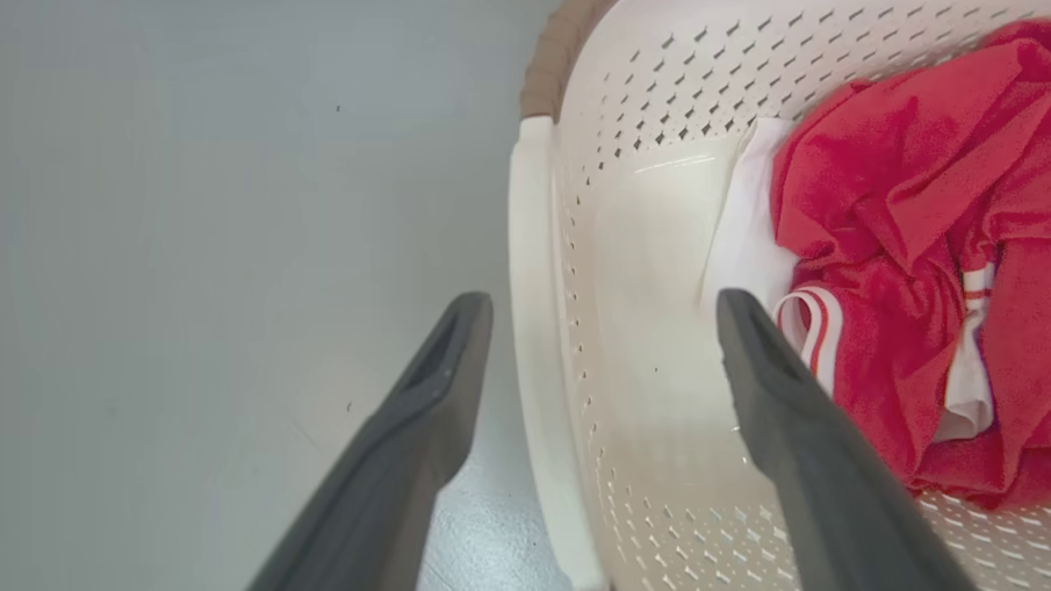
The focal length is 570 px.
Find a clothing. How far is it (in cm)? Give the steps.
Location: (969, 173)
Edge pixels: (958, 495), (1031, 21)
Size in pixels = sqrt((1031 - 958)^2 + (495 - 21)^2) = 480 px
True size ≈ 20.0 cm
Distance from the camera = focal length * true size / size in pixels = 570 * 20.0 / 480 = 23.8 cm
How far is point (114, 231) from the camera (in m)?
0.270
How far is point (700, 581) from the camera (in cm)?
21.0
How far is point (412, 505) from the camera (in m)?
0.071
